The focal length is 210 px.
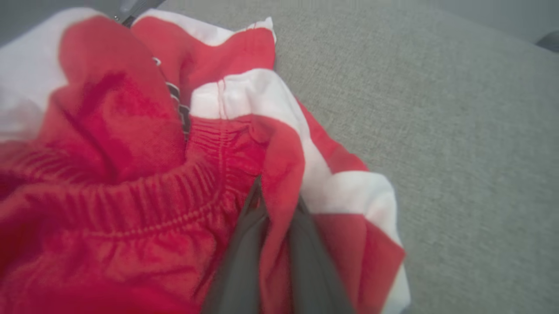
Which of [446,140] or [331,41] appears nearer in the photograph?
[446,140]

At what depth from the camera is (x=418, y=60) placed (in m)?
0.130

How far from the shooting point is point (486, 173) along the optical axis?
0.102 meters

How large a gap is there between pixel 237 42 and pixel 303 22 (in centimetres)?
4.9

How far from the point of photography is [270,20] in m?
0.142

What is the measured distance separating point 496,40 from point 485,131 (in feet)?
0.293

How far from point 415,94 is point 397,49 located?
36mm

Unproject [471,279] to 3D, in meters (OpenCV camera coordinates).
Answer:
(0.081, 0.047, 0.086)

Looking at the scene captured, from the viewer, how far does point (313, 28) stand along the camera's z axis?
0.140 metres

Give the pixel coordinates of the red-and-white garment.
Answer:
(130, 144)

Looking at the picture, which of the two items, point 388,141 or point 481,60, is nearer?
point 388,141

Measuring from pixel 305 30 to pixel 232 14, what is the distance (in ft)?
0.176

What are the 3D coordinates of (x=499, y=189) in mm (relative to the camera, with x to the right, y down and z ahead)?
(107, 11, 99)

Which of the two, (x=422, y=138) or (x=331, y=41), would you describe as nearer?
(x=422, y=138)

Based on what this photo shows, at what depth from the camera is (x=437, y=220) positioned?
0.094 meters

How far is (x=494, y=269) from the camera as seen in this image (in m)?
0.087

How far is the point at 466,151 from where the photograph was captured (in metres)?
0.106

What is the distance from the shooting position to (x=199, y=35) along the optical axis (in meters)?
0.132
